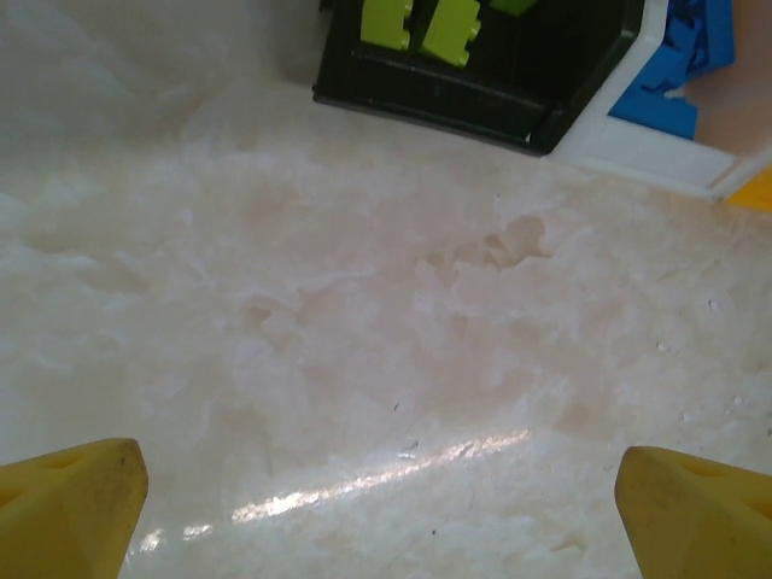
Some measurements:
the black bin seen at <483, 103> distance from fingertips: 0.177 meters.
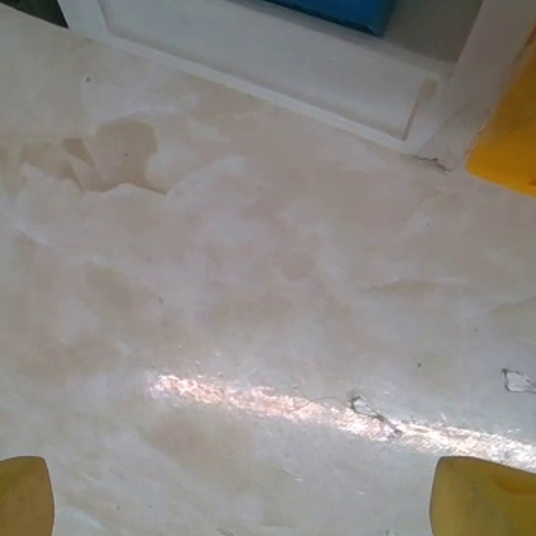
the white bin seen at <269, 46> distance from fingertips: 0.107 meters.
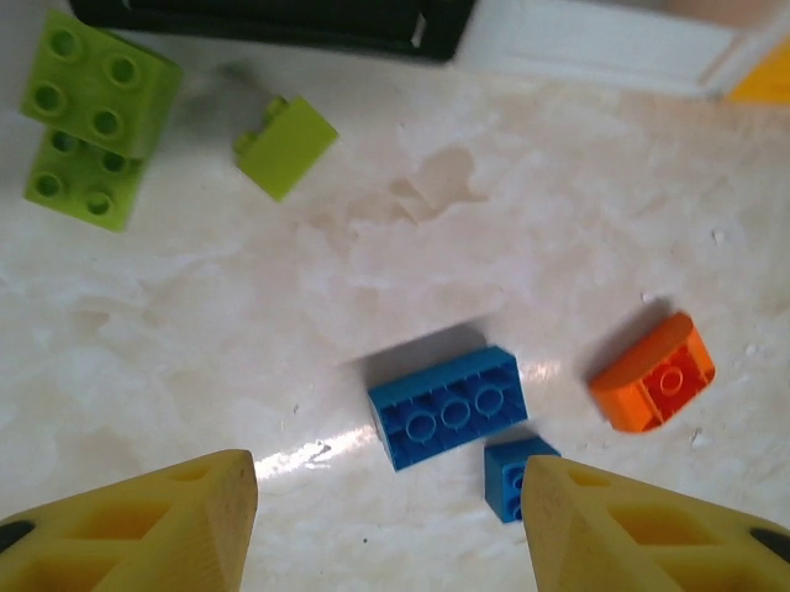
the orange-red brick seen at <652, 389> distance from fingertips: 0.192 meters.
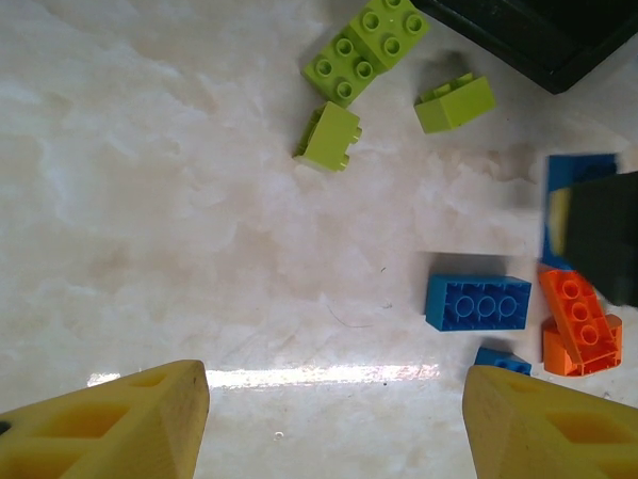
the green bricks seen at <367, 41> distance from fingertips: 0.177 meters.
